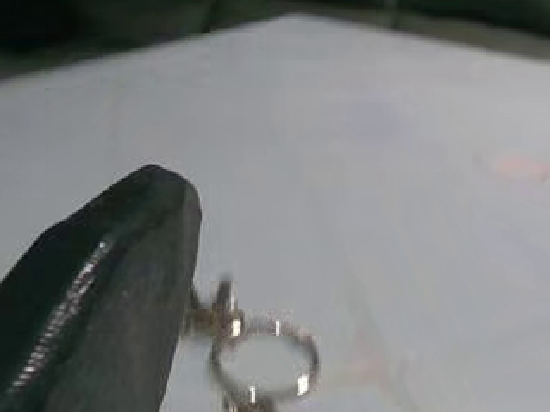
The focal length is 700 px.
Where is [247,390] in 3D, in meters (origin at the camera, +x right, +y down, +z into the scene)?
(-0.010, 0.067, 0.267)

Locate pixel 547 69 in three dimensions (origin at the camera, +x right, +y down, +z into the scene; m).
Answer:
(0.324, -0.163, 0.802)

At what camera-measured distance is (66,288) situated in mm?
69

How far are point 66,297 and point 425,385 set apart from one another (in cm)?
22.9

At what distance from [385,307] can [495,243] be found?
99mm

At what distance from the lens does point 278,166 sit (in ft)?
1.517

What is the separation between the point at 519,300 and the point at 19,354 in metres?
0.307

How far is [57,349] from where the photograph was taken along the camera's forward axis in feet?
0.211

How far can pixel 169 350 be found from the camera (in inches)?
3.74

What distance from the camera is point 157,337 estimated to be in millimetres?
87

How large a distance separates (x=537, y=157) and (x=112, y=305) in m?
0.498

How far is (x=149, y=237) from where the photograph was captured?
83 millimetres

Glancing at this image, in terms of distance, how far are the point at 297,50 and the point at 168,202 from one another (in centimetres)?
71.7

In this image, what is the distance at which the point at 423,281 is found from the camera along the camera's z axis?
1.128 feet

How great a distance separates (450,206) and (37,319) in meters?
0.382

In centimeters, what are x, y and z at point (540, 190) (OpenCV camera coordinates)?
(17.9, -1.0, 45.9)

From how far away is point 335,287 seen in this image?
33.5cm

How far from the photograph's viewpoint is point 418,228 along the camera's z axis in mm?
396
